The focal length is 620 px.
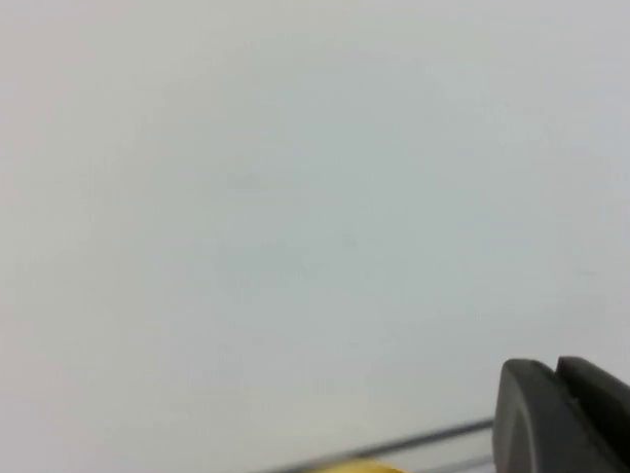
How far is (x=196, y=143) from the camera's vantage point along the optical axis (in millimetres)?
385

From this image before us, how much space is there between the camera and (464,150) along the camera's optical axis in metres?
0.428

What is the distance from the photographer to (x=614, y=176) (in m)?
0.461

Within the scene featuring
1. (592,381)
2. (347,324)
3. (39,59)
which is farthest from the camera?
(347,324)

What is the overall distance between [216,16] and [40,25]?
9.7 centimetres

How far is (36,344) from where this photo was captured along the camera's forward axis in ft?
1.317

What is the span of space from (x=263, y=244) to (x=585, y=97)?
0.244 meters

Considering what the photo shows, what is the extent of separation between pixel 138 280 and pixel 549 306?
307mm

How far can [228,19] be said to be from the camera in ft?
1.213

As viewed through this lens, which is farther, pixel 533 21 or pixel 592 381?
pixel 533 21

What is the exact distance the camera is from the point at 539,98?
16.90 inches

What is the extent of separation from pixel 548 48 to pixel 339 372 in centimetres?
26.5

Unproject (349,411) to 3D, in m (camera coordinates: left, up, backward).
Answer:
(-0.026, -0.132, -0.467)

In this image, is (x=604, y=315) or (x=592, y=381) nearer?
(x=592, y=381)

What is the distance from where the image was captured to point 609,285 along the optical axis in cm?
49.0

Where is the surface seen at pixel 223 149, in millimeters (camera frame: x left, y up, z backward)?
(57, 55, -390)

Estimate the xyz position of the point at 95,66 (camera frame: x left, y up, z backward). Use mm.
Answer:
(127, 98, -360)

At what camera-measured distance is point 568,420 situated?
8.8 cm

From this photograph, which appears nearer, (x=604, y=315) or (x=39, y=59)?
(x=39, y=59)

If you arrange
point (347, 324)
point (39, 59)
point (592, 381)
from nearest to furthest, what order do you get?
1. point (592, 381)
2. point (39, 59)
3. point (347, 324)

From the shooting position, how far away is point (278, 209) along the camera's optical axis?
16.07 inches

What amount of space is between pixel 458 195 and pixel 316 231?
104mm

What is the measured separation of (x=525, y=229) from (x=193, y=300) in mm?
244
